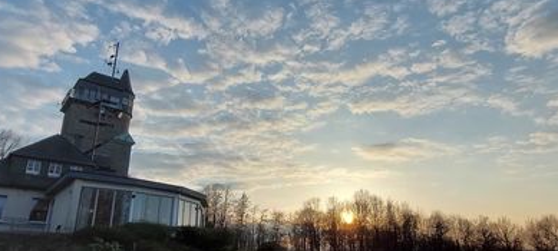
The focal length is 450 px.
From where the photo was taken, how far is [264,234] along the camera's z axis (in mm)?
58934

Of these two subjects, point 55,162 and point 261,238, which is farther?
point 261,238

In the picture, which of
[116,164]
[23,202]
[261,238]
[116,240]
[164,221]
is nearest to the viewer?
[116,240]

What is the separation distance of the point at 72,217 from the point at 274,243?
1179cm

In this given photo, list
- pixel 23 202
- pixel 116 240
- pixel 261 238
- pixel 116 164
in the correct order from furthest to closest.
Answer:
1. pixel 261 238
2. pixel 116 164
3. pixel 23 202
4. pixel 116 240

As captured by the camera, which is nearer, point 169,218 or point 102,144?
point 169,218

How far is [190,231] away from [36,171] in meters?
17.7

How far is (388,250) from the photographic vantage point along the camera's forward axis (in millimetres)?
58814

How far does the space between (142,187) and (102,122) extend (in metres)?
23.3

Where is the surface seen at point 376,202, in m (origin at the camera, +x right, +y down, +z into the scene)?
(14.94, 11.85, 67.34)

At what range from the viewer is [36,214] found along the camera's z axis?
33471mm

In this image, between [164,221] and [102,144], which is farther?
[102,144]

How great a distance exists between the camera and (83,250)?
18.8 meters

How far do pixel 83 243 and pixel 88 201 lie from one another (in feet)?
18.6

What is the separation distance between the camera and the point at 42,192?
112 feet

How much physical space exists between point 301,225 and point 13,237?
4412cm

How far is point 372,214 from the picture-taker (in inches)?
2577

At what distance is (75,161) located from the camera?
37.4 meters

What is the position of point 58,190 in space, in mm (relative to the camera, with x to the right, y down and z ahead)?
(-15105, 4465, 31376)

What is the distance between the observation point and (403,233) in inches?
2355

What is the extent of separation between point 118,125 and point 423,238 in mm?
40678

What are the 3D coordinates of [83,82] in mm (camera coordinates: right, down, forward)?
(-20551, -4494, 48675)

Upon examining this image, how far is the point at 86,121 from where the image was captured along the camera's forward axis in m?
47.6
